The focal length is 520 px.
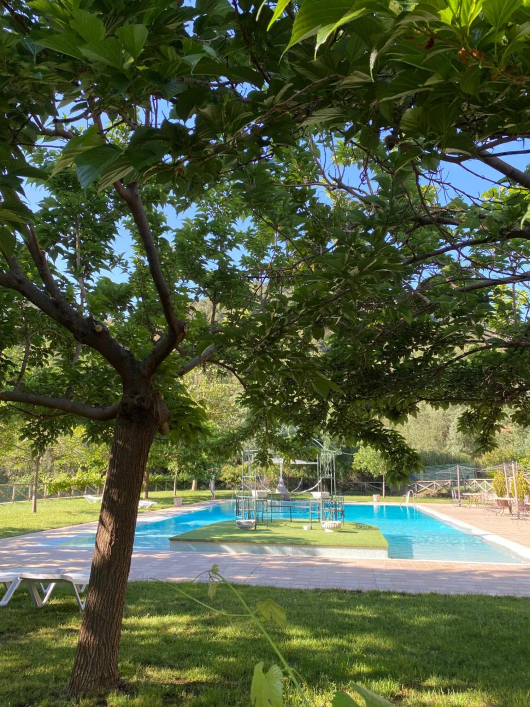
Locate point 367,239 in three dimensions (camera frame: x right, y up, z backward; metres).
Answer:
(0.54, 0.59, -2.69)

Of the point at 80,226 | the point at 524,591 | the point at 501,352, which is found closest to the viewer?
the point at 501,352

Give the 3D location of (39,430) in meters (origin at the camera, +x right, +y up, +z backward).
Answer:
(-2.08, -0.70, -4.76)

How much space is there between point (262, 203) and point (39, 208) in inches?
95.2

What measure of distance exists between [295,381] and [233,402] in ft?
63.7

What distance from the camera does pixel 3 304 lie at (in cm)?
409

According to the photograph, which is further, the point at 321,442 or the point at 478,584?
the point at 321,442

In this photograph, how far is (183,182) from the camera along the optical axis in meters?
1.53

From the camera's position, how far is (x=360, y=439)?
4398mm

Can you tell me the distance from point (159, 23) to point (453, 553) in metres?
13.2

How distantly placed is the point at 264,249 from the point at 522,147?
12.3ft

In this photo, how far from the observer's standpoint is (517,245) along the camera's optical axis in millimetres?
3938

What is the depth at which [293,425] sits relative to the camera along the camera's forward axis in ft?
14.2

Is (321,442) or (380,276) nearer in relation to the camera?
(380,276)

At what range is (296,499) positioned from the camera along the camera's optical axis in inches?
1142

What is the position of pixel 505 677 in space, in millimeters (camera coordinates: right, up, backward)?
(1870, -2519, -4023)

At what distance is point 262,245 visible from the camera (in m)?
5.77

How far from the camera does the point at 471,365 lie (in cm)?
401

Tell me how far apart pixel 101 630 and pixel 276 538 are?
9.42m

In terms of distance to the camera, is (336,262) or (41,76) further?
(336,262)

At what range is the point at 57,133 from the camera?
2.14 metres

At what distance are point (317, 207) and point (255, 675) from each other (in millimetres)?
3520

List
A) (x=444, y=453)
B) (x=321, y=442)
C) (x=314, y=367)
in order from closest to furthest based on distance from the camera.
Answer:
(x=314, y=367)
(x=321, y=442)
(x=444, y=453)
